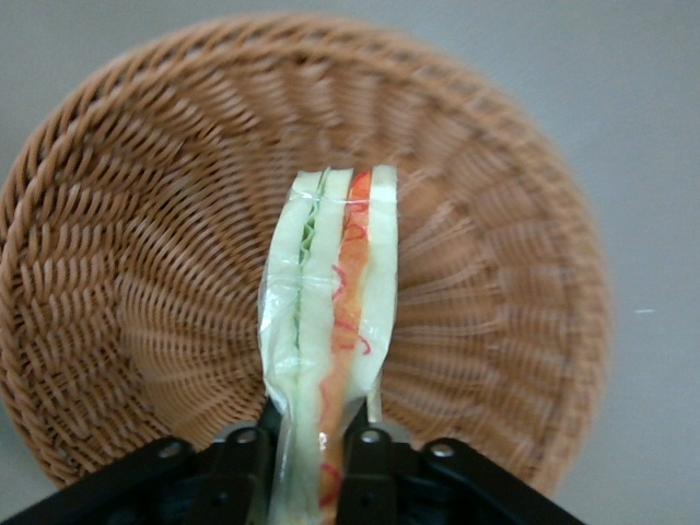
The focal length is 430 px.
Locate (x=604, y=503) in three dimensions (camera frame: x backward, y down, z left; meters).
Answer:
(-0.270, 0.151, -0.161)

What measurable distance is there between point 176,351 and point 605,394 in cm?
25.5

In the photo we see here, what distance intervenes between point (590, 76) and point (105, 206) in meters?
0.255

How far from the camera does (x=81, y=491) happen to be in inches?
3.75

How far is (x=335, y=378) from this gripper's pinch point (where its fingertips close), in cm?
3.3

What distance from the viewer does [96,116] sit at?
0.588ft

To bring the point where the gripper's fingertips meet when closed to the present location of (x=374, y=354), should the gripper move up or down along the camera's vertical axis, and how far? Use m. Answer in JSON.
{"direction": "up", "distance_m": 0.024}

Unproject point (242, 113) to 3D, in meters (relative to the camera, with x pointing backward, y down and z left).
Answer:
(-0.204, -0.075, 0.053)

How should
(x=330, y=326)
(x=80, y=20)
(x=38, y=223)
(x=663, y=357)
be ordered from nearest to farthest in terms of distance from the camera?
(x=330, y=326), (x=38, y=223), (x=80, y=20), (x=663, y=357)

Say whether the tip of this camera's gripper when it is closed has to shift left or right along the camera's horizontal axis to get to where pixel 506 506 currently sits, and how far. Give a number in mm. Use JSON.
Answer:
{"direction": "right", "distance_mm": 45}

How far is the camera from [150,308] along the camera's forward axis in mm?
240

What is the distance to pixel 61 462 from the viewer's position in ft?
0.723

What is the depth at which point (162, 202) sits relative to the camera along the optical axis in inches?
9.01

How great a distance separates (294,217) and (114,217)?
0.129 m

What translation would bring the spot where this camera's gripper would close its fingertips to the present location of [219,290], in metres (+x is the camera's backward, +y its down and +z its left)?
(-0.077, -0.040, 0.064)

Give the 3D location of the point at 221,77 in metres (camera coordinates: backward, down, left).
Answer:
(-0.183, -0.083, 0.057)

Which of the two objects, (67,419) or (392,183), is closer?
(392,183)

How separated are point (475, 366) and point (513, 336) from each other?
30 mm

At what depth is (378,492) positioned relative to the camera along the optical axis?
0.088m

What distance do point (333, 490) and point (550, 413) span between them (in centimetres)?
13.2

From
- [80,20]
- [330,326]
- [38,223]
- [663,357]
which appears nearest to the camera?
[330,326]

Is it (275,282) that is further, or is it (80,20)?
(80,20)

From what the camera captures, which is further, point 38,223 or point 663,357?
point 663,357

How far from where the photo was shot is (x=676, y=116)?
0.704ft

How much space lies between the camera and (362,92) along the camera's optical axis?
18.6cm

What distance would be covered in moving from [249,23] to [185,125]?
61 mm

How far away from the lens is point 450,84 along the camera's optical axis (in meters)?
0.169
